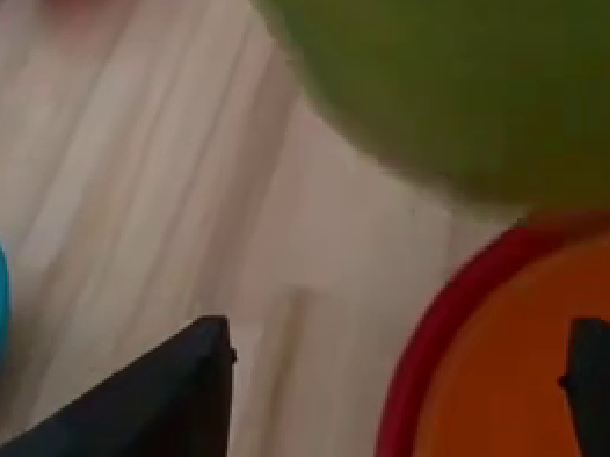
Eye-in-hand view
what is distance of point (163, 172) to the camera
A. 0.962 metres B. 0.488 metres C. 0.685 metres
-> B.
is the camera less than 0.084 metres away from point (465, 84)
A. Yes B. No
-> B.
